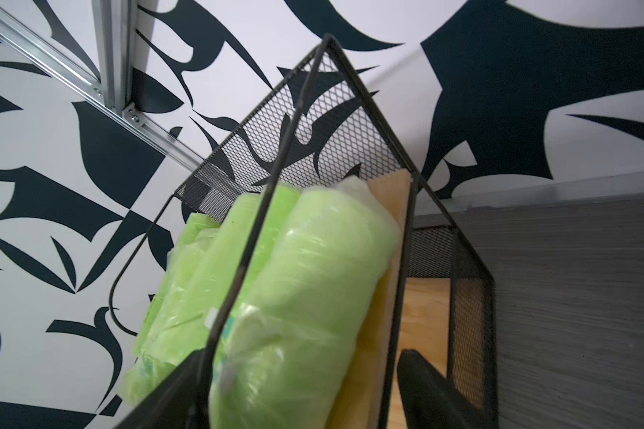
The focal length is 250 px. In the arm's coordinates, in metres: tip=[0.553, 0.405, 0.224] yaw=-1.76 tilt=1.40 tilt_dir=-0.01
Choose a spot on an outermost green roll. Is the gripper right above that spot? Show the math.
Outermost green roll: at (293, 284)
Going straight down, the gripper lands at: (310, 361)
Gap right in the picture ~ 0.010 m, ignoring height (the point only appears left of the landing spot because of the viewpoint)
Gap up in the picture ~ 0.017 m
Picture right, in the arm's axes = (cos(yaw), sin(yaw)) = (cos(-1.76), sin(-1.76)) = (-0.188, -0.982)
Picture up, in the arm's axes = (-sin(yaw), cos(yaw)) = (0.982, -0.188)
Move = gap right * picture right + gap up * picture up = 0.010 * (-0.188, -0.982) + 0.017 * (0.982, -0.188) = (0.015, -0.013) m
New position = tip + move = (0.553, 0.405) + (0.015, -0.013) = (0.568, 0.392) m
Length of the move = sqrt(0.015**2 + (-0.013)**2) = 0.01985 m
Lined up (within 0.02 m)? 0.01985 < 0.02, so yes
